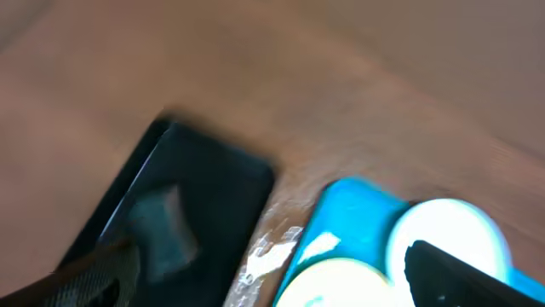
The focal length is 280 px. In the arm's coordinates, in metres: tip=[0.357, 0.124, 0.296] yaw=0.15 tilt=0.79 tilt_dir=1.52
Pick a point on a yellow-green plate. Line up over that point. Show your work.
Yellow-green plate: at (332, 286)
Where the gripper would land: (227, 245)
Gap right in the image ~ 0.146 m
Gap up in the image ~ -0.052 m
Image right, in the arm's axes = (cos(yaw), sin(yaw)) = (cos(0.15), sin(0.15)) = (0.989, 0.149)
Image up, in the arm's axes = (-sin(yaw), cos(yaw)) = (-0.149, 0.989)
Move = gap right * image right + gap up * image up = 0.146 * (0.989, 0.149) + (-0.052) * (-0.149, 0.989) = (0.152, -0.030) m
Target = tip + move = (0.357, 0.124) + (0.152, -0.030) = (0.509, 0.094) m
Length of the move = sqrt(0.152**2 + (-0.030)**2) = 0.155 m
Lined up to begin with (within 0.02 m)? 0.155 >= 0.02, so no
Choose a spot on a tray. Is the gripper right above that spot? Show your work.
Tray: at (349, 214)
Where the gripper would land: (227, 245)
Gap right in the image ~ 0.179 m
Gap up in the image ~ 0.046 m
Image right, in the arm's axes = (cos(yaw), sin(yaw)) = (cos(0.15), sin(0.15)) = (0.989, 0.149)
Image up, in the arm's axes = (-sin(yaw), cos(yaw)) = (-0.149, 0.989)
Move = gap right * image right + gap up * image up = 0.179 * (0.989, 0.149) + 0.046 * (-0.149, 0.989) = (0.170, 0.072) m
Target = tip + move = (0.357, 0.124) + (0.170, 0.072) = (0.527, 0.196) m
Length of the move = sqrt(0.170**2 + 0.072**2) = 0.185 m
Lined up (within 0.02 m)? 0.185 >= 0.02, so no
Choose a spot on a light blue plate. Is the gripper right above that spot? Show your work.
Light blue plate: at (447, 230)
Where the gripper would land: (227, 245)
Gap right in the image ~ 0.336 m
Gap up in the image ~ 0.024 m
Image right, in the arm's axes = (cos(yaw), sin(yaw)) = (cos(0.15), sin(0.15)) = (0.989, 0.149)
Image up, in the arm's axes = (-sin(yaw), cos(yaw)) = (-0.149, 0.989)
Move = gap right * image right + gap up * image up = 0.336 * (0.989, 0.149) + 0.024 * (-0.149, 0.989) = (0.329, 0.074) m
Target = tip + move = (0.357, 0.124) + (0.329, 0.074) = (0.686, 0.198) m
Length of the move = sqrt(0.329**2 + 0.074**2) = 0.337 m
Lined up (within 0.02 m)? 0.337 >= 0.02, so no
